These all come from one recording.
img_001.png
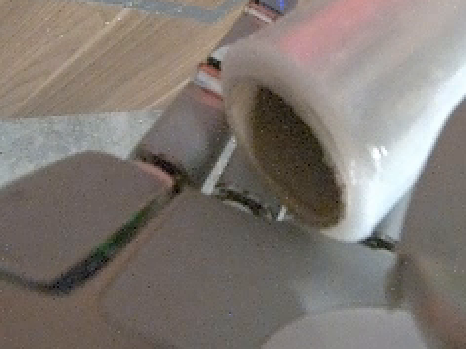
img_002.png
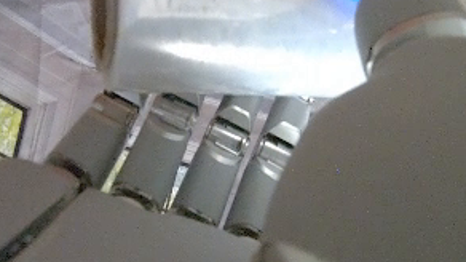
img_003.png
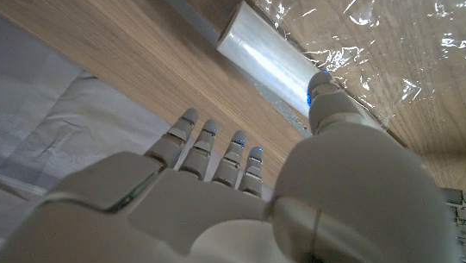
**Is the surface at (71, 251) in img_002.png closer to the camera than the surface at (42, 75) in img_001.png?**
Yes.

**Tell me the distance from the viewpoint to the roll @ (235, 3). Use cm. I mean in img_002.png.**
Around 10.4 cm.

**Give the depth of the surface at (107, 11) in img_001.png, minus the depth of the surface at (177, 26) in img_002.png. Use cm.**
27.4 cm.

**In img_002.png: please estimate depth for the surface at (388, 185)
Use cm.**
Around 5.4 cm.

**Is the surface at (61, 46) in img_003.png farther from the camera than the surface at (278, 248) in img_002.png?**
Yes.

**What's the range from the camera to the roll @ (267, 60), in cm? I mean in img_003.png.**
Around 17.3 cm.

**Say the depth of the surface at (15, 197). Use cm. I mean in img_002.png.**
Around 6.5 cm.

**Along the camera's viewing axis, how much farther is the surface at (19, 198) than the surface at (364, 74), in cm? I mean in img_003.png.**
Around 5.7 cm.

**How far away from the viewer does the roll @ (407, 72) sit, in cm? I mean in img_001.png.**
Around 8.4 cm.

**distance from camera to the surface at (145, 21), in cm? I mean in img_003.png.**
Around 23.0 cm.

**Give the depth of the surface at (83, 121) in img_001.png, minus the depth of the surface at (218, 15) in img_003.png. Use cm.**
38.3 cm.

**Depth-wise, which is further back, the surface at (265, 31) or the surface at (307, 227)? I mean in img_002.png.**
The surface at (265, 31).

